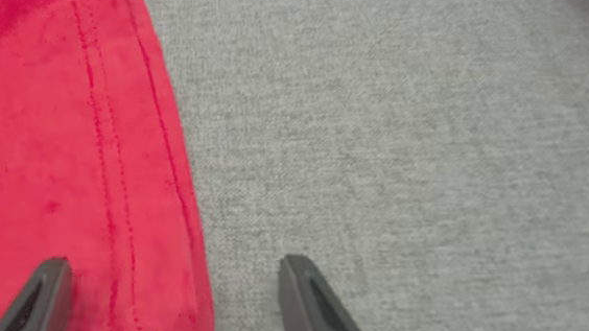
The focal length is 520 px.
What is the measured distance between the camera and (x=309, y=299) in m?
0.091

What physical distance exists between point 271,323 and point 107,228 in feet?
0.141

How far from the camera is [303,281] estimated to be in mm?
95

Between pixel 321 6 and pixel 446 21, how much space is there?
0.037 meters

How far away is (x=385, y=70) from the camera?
15.7cm

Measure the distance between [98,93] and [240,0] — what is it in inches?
2.52

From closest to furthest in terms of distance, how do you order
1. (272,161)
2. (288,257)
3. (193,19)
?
(288,257) < (272,161) < (193,19)

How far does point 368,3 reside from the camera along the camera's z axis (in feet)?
0.593

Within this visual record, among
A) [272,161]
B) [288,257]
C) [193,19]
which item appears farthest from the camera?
[193,19]

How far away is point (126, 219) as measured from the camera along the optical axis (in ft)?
0.373

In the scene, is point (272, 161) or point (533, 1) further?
point (533, 1)

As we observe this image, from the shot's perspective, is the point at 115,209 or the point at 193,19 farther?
the point at 193,19

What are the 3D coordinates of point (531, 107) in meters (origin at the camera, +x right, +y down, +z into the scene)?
(0.059, -0.014, 0.151)

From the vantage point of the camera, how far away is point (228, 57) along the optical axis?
0.519 feet

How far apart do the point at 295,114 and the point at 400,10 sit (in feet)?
0.192

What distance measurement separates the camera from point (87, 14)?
0.162 meters

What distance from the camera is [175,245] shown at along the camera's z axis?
11.0 cm

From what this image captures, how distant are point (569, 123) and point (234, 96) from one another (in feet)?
0.275

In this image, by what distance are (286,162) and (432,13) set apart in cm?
7.8

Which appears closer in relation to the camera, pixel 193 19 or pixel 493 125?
pixel 493 125

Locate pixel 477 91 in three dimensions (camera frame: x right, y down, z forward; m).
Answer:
(0.047, -0.019, 0.154)

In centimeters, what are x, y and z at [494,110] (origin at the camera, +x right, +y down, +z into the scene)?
(4.9, -1.3, 14.9)

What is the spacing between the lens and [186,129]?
0.449ft
